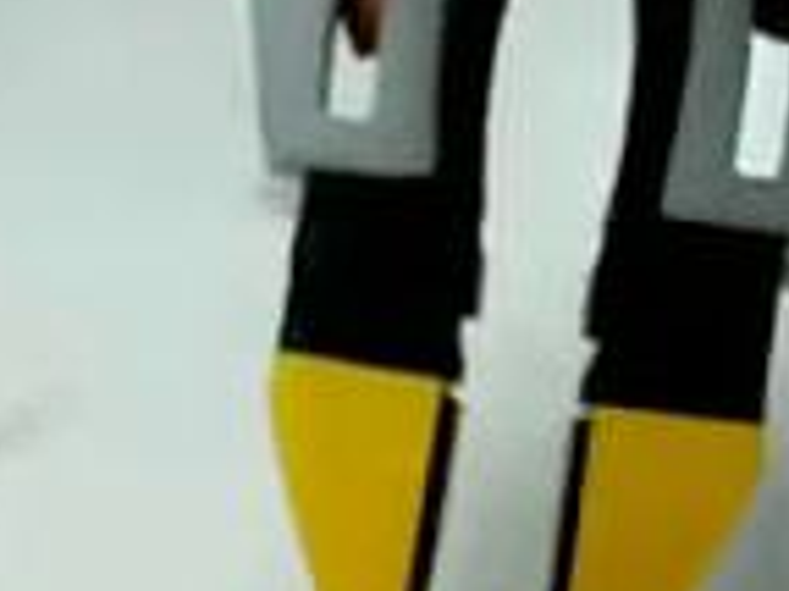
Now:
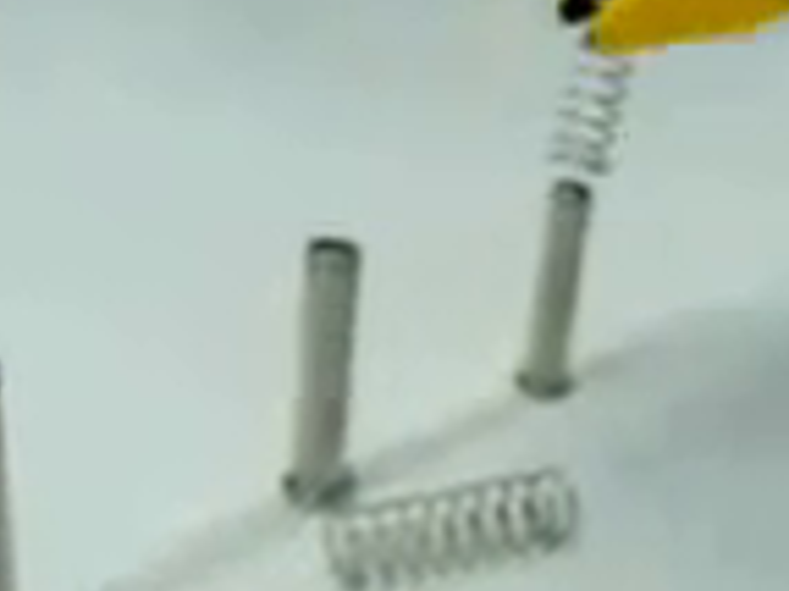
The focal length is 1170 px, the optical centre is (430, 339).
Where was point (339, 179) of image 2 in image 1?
out of view
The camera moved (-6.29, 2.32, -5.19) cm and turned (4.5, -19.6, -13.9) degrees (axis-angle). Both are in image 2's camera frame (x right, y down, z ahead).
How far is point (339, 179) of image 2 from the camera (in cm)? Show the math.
Same point in image 1: out of view, so can't triangulate
Depth ≈ 48.5 cm
